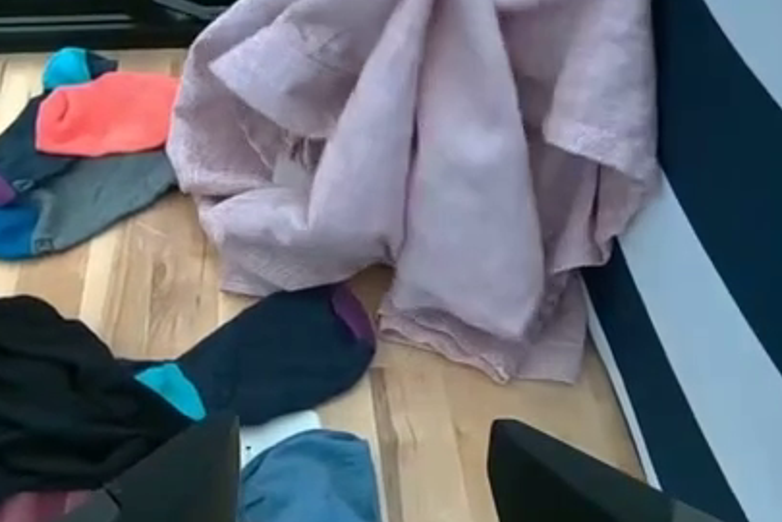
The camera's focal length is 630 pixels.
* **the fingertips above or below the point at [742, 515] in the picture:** above
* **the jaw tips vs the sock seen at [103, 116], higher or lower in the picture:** lower
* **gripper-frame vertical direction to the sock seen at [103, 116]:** up
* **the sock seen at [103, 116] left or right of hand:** left
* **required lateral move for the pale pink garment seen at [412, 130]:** right
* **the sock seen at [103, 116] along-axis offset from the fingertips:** 39.4 cm
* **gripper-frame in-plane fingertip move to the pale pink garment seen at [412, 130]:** right: 3.9 cm, then up: 4.2 cm
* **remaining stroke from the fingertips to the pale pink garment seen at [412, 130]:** 22.7 cm
